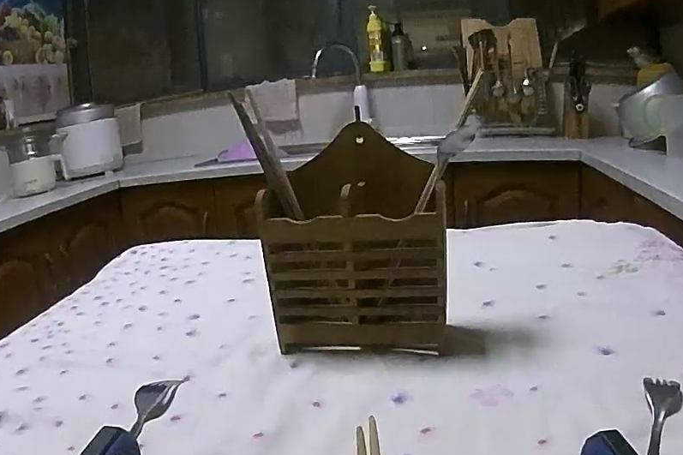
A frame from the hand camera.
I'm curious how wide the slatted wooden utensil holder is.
Just about 0.144 m.

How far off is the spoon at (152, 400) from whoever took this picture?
About 0.369 m from the camera.

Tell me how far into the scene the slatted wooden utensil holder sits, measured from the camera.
Roughly 0.413 m.

